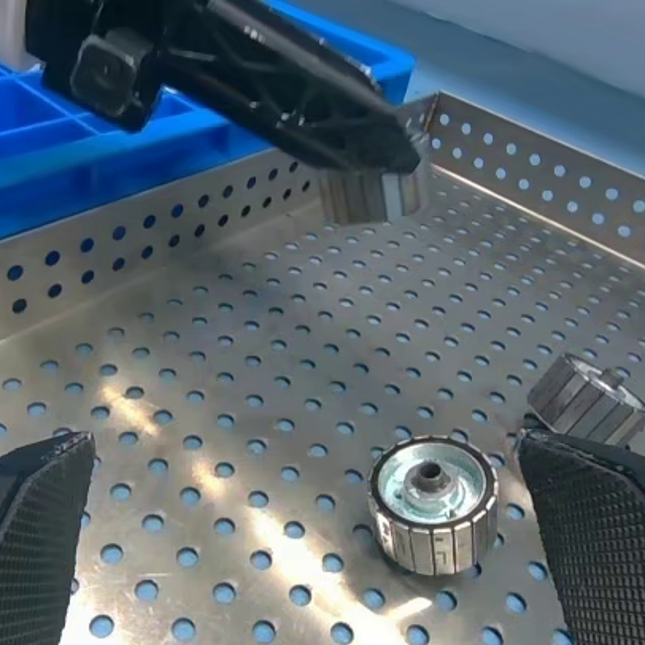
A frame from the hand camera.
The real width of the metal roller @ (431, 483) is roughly 3.5 centimeters.
